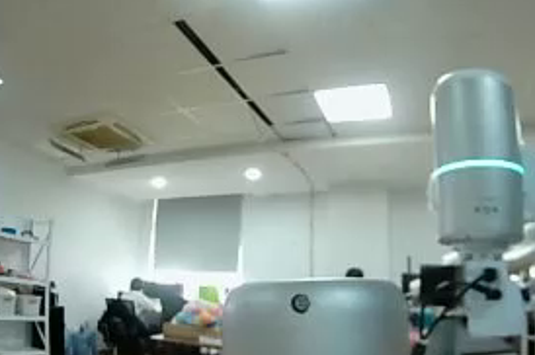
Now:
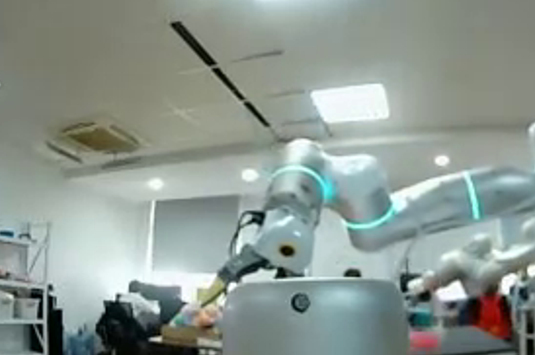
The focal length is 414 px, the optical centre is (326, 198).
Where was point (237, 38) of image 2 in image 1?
[240, 37]
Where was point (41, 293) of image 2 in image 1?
[43, 290]
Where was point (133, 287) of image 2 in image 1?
[135, 285]
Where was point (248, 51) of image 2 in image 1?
[252, 50]
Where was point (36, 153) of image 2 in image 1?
[39, 150]
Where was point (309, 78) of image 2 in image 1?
[313, 78]
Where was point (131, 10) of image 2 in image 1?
[135, 8]
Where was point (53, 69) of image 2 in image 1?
[57, 66]
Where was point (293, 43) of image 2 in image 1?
[297, 43]
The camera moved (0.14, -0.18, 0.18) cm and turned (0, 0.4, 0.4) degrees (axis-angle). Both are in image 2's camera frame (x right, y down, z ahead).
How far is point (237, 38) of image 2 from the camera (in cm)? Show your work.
In image 1: (240, 37)
Lens distortion: too large to triangulate
Depth ≈ 260.1 cm
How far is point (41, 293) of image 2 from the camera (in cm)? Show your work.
In image 1: (43, 290)
Lens distortion: too large to triangulate
Depth ≈ 403.0 cm
